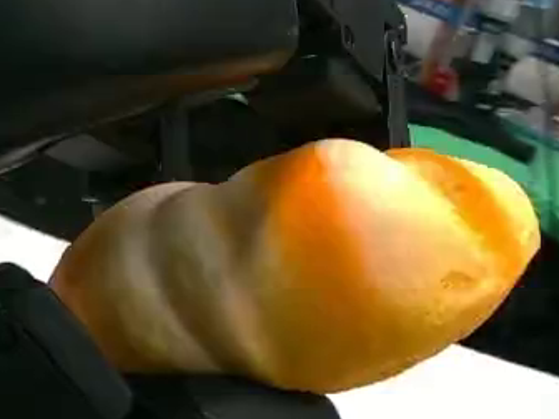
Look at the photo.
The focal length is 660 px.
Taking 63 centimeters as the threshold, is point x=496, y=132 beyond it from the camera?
yes
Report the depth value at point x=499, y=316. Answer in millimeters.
around 755 millimeters
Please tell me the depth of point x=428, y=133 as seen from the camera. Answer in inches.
around 34 inches
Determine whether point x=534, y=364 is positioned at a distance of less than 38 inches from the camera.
yes
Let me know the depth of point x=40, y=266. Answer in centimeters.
around 41 centimeters
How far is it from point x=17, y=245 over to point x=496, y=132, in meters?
around 0.84 meters
